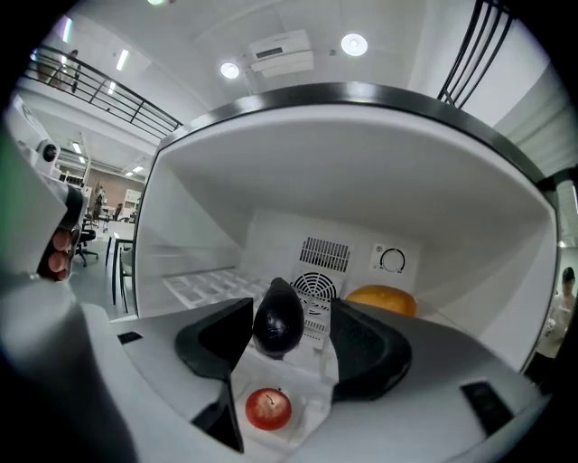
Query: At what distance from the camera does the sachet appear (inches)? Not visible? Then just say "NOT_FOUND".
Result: NOT_FOUND
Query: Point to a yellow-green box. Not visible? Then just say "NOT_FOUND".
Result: NOT_FOUND
